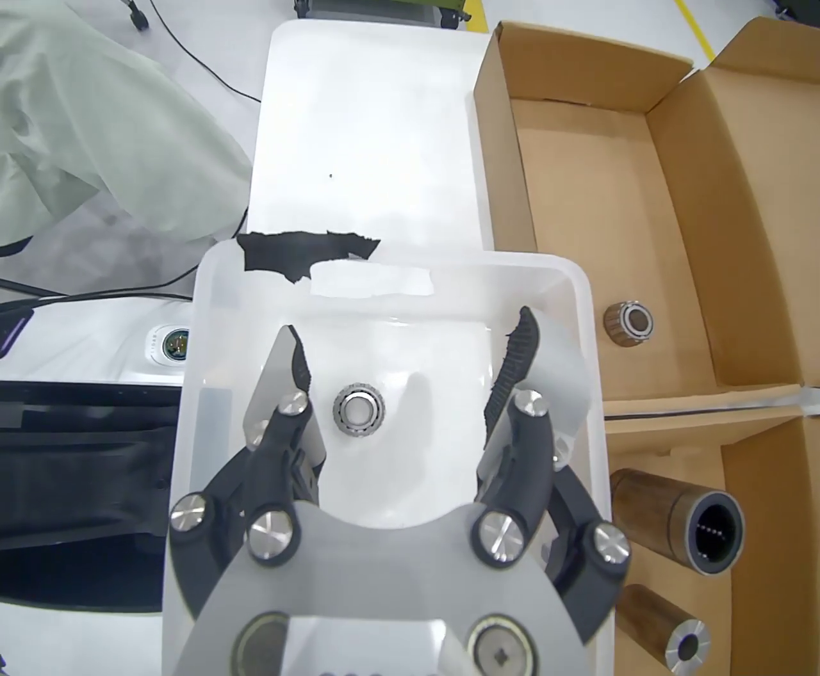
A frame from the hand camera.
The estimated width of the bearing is 1.4 inches.
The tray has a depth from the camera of 6.2 inches.
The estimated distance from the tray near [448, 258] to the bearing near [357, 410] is 4.9 inches.
